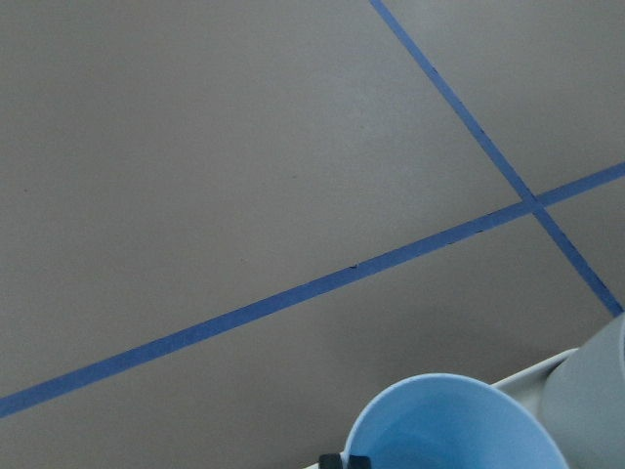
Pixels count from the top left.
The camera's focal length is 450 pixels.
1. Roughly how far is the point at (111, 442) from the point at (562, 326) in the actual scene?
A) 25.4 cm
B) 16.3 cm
A
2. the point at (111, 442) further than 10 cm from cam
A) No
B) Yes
B
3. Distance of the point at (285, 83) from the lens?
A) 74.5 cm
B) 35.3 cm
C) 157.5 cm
B
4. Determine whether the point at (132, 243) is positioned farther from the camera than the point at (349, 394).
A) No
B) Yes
B
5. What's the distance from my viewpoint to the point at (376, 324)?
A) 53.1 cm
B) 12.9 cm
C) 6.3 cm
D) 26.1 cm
D
